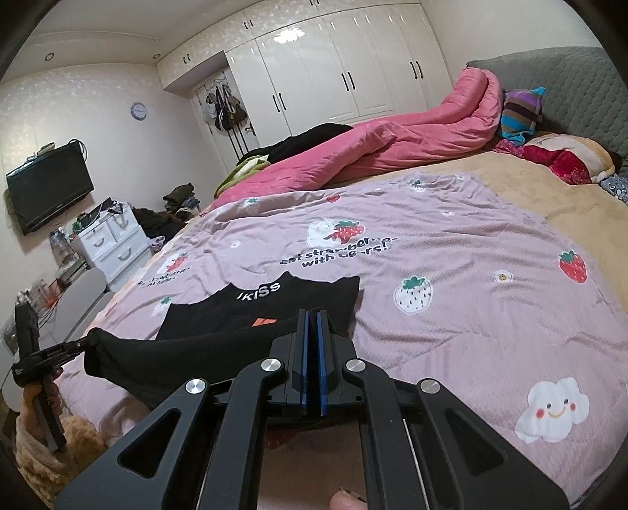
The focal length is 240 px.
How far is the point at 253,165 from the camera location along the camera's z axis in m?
1.265

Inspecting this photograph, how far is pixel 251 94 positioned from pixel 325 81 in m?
0.838

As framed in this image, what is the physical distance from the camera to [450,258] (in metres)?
0.354

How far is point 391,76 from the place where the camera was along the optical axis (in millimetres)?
1938

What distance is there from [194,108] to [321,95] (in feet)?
6.591

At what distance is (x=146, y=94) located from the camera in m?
1.885

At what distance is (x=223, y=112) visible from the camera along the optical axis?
2706 millimetres

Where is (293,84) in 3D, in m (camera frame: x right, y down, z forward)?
(-0.199, -1.888, 2.124)

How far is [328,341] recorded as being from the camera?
0.092 m

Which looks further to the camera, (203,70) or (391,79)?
(203,70)

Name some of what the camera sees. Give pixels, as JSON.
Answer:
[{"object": "grey headboard", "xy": [569, 79]}]

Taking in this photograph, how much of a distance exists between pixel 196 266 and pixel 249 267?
0.215 meters

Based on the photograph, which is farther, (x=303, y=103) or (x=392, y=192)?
(x=303, y=103)

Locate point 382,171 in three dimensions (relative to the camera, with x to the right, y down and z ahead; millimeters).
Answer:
(295, -361, 931)

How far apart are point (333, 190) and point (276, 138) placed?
2055mm

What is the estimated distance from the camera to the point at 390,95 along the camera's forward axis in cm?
207.1

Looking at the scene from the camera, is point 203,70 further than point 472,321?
Yes

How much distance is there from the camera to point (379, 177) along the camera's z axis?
2.922 feet
